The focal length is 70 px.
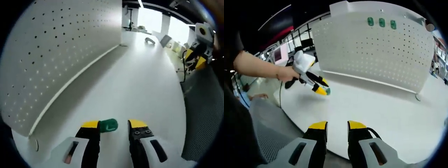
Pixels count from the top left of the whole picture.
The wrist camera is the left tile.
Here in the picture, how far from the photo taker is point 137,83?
21.6 cm

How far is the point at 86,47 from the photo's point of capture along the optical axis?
9.09 inches

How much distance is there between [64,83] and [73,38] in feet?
0.456

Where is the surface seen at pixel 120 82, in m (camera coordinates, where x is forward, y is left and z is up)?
(0.221, -0.022, 0.010)

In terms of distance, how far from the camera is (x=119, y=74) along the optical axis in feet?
0.805

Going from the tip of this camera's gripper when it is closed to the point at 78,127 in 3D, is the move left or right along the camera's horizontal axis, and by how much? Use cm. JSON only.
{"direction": "left", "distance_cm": 7.2}

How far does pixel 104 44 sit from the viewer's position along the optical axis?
32.2 centimetres

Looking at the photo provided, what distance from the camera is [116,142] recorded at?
112mm

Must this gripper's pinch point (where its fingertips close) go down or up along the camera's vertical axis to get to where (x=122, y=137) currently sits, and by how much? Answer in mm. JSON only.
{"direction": "down", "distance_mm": 51}

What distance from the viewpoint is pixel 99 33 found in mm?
252

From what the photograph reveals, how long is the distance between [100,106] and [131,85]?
0.105 meters

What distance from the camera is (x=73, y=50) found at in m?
0.185

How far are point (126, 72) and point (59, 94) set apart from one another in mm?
233

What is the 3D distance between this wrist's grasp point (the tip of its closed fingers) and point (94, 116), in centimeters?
4.9

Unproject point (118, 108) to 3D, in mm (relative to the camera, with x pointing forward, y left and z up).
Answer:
(163, -12, -52)

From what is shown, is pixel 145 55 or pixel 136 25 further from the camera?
pixel 136 25

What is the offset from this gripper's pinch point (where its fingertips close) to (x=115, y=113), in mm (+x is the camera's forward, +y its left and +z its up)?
(32, -8, -10)

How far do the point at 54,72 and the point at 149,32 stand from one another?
3528 mm

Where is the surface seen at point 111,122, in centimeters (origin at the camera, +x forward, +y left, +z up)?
(12.9, 0.2, -6.9)

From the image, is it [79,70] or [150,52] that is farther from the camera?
[150,52]

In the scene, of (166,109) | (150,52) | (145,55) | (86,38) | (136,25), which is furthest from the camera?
(136,25)

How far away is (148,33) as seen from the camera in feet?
7.647

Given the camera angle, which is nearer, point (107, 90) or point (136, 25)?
point (107, 90)

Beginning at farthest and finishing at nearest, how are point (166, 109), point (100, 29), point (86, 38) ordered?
point (100, 29) > point (86, 38) > point (166, 109)

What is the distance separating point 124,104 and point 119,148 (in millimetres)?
104

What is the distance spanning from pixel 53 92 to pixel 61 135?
12.2cm

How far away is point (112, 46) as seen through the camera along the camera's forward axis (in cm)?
39.7
